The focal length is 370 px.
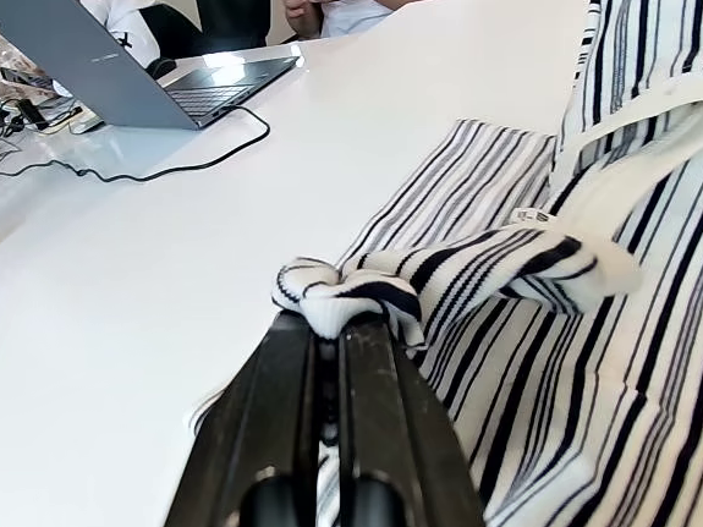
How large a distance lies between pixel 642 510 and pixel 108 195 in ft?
1.945

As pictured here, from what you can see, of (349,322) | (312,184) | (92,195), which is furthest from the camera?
(92,195)

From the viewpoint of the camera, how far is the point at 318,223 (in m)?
0.319

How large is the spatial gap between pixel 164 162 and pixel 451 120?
0.380 meters

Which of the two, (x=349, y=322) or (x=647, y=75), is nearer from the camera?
(x=349, y=322)

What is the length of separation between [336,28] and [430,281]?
108.7 centimetres

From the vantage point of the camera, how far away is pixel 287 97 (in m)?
0.577

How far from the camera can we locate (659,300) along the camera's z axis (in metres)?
0.175

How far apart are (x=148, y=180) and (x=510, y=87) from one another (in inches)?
17.56

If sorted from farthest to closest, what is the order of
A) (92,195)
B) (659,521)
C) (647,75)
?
(92,195) > (647,75) > (659,521)

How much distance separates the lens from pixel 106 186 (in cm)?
51.9

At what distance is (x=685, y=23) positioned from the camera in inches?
6.96

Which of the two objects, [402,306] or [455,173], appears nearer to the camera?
[402,306]

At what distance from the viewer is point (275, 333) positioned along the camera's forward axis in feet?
0.237

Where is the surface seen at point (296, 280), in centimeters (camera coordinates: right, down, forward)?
(-1.2, 0.4, 8.2)

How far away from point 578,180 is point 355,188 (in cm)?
18.4

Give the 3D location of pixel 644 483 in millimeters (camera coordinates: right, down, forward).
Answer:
(107, 80, 131)

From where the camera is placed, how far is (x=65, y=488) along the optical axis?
0.195 m

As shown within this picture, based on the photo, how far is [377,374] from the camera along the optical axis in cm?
6.3

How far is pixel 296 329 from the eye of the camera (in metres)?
0.073

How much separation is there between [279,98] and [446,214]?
1.376 ft

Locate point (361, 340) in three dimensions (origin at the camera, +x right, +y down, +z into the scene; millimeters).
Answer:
(2, 15, 69)

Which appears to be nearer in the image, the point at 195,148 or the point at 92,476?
the point at 92,476
